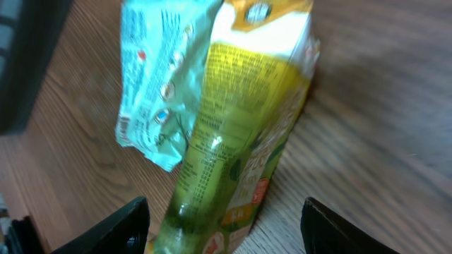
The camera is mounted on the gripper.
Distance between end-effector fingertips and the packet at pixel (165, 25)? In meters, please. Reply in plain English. Distance from the claw tips to the packet at pixel (165, 25) is estimated at 0.122m.
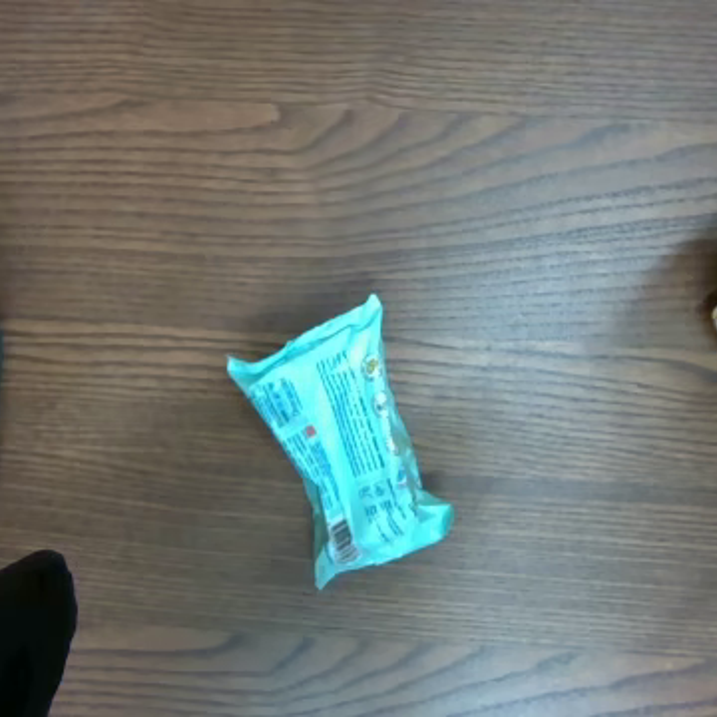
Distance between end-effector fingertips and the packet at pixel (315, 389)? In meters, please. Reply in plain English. Distance from the claw tips to the packet at pixel (315, 389) is estimated at 0.225m.
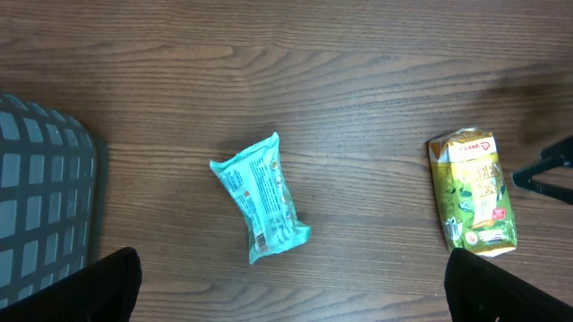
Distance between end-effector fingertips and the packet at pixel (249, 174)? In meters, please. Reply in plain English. Distance from the claw tips to the packet at pixel (249, 174) is estimated at 0.225m.
